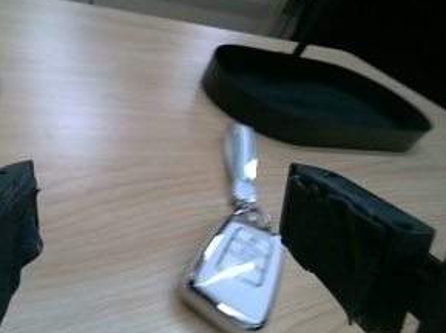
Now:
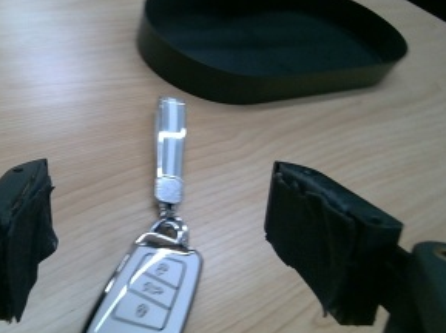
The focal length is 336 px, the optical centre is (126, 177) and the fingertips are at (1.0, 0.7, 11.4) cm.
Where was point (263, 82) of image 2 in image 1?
[313, 125]
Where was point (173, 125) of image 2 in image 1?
[246, 143]
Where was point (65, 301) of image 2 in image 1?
[161, 262]
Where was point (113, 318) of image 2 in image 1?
[217, 270]
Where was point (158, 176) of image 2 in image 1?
[236, 178]
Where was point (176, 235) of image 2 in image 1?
[260, 221]
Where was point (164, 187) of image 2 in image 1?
[243, 187]
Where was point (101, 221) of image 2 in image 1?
[188, 206]
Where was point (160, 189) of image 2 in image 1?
[240, 188]
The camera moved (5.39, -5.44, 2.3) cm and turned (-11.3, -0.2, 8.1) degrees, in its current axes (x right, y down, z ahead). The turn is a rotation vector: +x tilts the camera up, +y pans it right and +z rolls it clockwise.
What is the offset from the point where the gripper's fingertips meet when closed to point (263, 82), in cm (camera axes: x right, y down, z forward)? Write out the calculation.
In image 1: (313, 125)
Lens distortion: small
With the camera's turn undone = (313, 125) rotated by (11.3, 0.2, -8.1) degrees = (311, 26)
Parallax in y = 26 − 82 = -56 px
Pixels from centre = 26 − 177 = -151 px
Depth = (focal length × move down − pixels from centre × move ahead) ÷ parallax = (336 × (-5.44) − (-151) × 2.3) ÷ (-56) = (-1827.84 − (-347.3)) ÷ (-56) = -1480.54 ÷ (-56) = 26.4 cm
Right of the camera = (x − centre x) × depth ÷ focal length = (263 − 126) × 26.4 ÷ 336 = 10.8 cm
Down from the camera = (y − centre y) × depth ÷ focal length = (82 − 177) × 26.4 ÷ 336 = -7.5 cm
From the fingertips = (right, down, depth) − fingertips = (10.8, -7.5, 26.4) − (1.0, 0.7, 11.4) = (9.8, -8.2, 15.0) cm
Between the fingers? no
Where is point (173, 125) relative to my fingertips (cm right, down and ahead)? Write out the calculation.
In image 1: (246, 143)
Lens distortion: small
With the camera's turn undone = (246, 143) rotated by (11.3, 0.2, -8.1) degrees = (242, 56)
Parallax in x = 242 − 173 = 69 px
Pixels from centre = 242 − 126 = 116 px
Depth = (focal length × move right − pixels from centre × move ahead) ÷ parallax = (336 × 5.39 − 116 × 2.3) ÷ 69 = (1811.04 − 266.8) ÷ 69 = 1544.24 ÷ 69 = 22.4 cm
Right of the camera = (x − centre x) × depth ÷ focal length = (173 − 126) × 22.4 ÷ 336 = 3.1 cm
Down from the camera = (y − centre y) × depth ÷ focal length = (125 − 177) × 22.4 ÷ 336 = -3.5 cm
From the fingertips = (right, down, depth) − fingertips = (3.1, -3.5, 22.4) − (1.0, 0.7, 11.4) = (2.1, -4.2, 11.0) cm
Between the fingers? no
